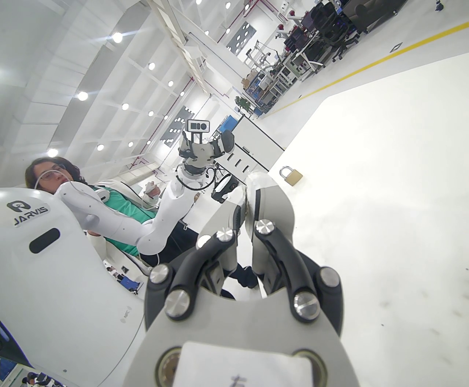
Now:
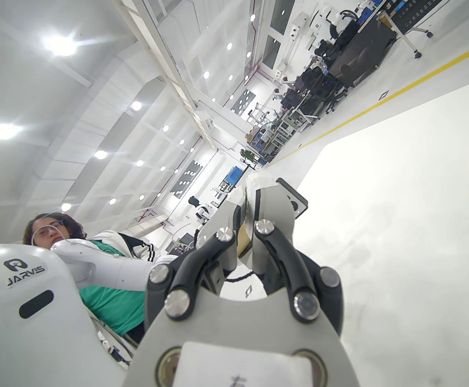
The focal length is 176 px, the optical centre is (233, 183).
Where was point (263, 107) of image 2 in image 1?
[264, 47]
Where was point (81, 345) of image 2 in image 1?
[91, 274]
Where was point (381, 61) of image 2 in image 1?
[400, 7]
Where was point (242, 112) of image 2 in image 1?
[239, 51]
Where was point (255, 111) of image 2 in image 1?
[254, 51]
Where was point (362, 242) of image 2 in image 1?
[345, 192]
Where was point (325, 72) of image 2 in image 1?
[338, 10]
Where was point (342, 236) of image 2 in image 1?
[328, 187]
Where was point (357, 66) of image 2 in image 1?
[374, 9]
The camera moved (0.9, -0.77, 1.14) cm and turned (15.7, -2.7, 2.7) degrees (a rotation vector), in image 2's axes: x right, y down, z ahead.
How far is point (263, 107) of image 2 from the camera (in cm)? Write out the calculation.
Same point in image 1: (264, 47)
Lens distortion: small
Without the rotation = (264, 47) rotated by (-15.7, 2.7, -2.7) degrees = (263, 110)
Parallax in y = 110 − 107 = 3 px, too small to triangulate
Depth by eye ≈ 698.1 cm
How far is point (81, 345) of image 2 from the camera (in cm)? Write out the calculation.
Same point in image 1: (91, 274)
Lens distortion: too large to triangulate
Depth by eye ≈ 29.0 cm
